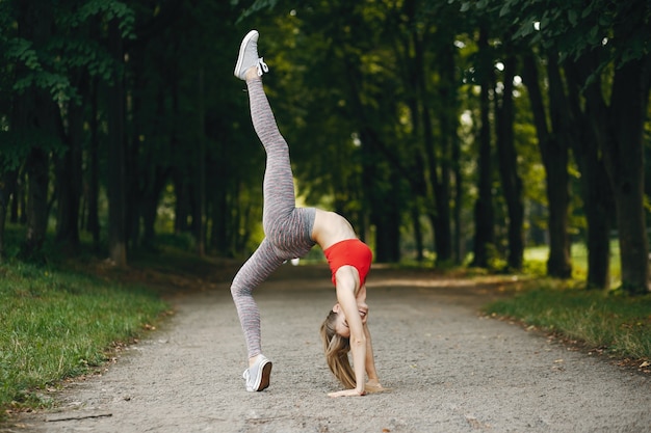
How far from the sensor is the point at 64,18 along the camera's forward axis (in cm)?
1486

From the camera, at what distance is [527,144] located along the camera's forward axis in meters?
34.3

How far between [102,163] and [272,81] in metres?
7.99

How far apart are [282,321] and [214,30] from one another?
39.7ft

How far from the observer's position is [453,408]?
602 cm

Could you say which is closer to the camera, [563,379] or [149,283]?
[563,379]

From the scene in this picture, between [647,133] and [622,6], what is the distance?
15938mm

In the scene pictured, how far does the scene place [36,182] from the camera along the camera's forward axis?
54.5ft

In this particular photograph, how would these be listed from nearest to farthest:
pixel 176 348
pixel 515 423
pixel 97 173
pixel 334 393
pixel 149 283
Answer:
pixel 515 423, pixel 334 393, pixel 176 348, pixel 149 283, pixel 97 173

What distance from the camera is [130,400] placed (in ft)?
21.4

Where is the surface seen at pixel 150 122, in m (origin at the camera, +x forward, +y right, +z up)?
(27.36, -5.32, 2.88)

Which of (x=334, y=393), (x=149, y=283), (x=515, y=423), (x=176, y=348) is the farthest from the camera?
(x=149, y=283)

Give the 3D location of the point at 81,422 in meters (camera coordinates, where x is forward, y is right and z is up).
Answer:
(5.67, -1.54, -1.30)

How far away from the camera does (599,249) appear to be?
18.5 metres

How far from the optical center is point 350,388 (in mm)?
6762

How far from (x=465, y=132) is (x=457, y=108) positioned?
818 centimetres

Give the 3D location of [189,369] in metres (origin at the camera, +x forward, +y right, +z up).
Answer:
(8.19, -1.23, -1.39)

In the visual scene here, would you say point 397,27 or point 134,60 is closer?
point 134,60

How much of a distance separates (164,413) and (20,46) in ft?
31.3

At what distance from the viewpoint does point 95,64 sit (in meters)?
15.4

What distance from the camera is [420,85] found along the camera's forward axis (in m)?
30.2

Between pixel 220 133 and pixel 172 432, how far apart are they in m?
33.6

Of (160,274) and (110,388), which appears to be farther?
(160,274)
